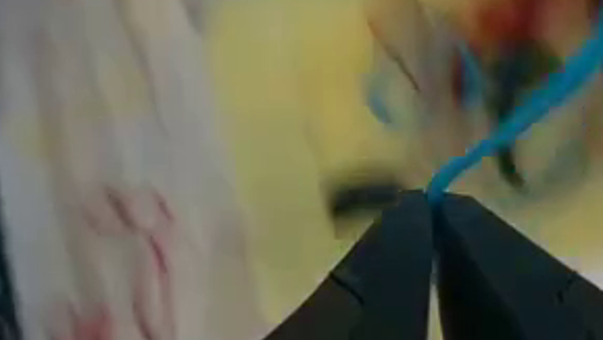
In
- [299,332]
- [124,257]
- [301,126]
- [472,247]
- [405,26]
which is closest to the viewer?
[299,332]

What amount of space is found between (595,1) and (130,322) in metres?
0.360

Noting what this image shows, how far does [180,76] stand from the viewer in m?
0.477

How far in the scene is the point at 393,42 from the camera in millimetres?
379

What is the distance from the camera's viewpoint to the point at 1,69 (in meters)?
0.603

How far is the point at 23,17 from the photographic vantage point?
59.1 centimetres

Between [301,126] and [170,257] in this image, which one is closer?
[301,126]

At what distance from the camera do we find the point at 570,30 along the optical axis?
1.039ft

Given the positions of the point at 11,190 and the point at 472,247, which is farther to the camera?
the point at 11,190

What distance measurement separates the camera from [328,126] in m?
0.401

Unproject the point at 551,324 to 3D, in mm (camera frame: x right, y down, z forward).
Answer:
(24, 15, 65)

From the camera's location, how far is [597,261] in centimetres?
30.7

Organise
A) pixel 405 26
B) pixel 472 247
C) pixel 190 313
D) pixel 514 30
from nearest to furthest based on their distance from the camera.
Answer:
1. pixel 472 247
2. pixel 514 30
3. pixel 405 26
4. pixel 190 313

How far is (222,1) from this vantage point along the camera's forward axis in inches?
18.10

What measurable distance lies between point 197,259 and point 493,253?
38.5 cm

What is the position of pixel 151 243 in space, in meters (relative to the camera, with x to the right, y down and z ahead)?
(-0.099, 0.048, 0.479)

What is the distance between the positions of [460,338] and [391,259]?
2.2cm

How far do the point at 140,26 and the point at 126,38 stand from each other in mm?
17

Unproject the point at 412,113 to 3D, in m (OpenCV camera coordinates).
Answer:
(0.061, -0.031, 0.369)

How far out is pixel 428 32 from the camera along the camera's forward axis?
0.366 metres

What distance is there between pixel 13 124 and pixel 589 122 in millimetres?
460

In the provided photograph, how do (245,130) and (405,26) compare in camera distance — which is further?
(245,130)
